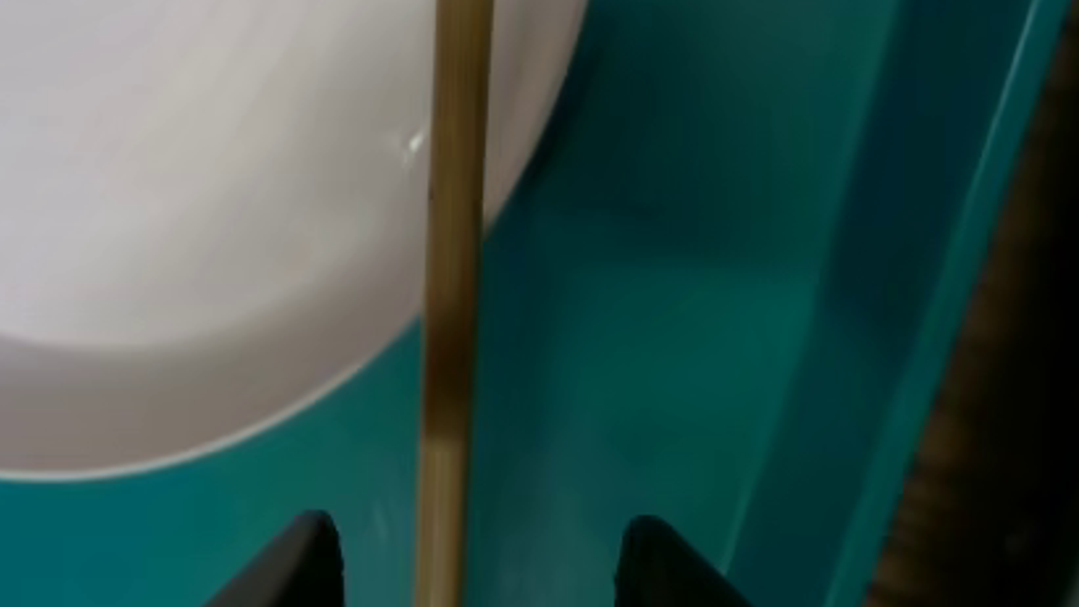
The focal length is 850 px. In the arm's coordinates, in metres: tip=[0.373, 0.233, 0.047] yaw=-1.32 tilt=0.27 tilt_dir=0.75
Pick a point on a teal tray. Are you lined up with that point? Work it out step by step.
Teal tray: at (736, 248)
Where the gripper would land: (516, 398)
Gap right in the picture ≈ 0.034 m
Gap up in the picture ≈ 0.027 m
Picture right, in the arm's axes = (cos(yaw), sin(yaw)) = (cos(-1.32), sin(-1.32)) = (0.248, -0.969)
Picture up, in the arm's axes = (-sin(yaw), cos(yaw)) = (0.969, 0.248)
Move = gap right * picture right + gap up * picture up = 0.034 * (0.248, -0.969) + 0.027 * (0.969, 0.248) = (0.035, -0.026) m
Target = tip + move = (0.373, 0.233) + (0.035, -0.026) = (0.408, 0.207) m
Distance to move = sqrt(0.035^2 + (-0.026)^2) = 0.044 m
Lined up (within 0.02 m)? 0.044 >= 0.02, so no
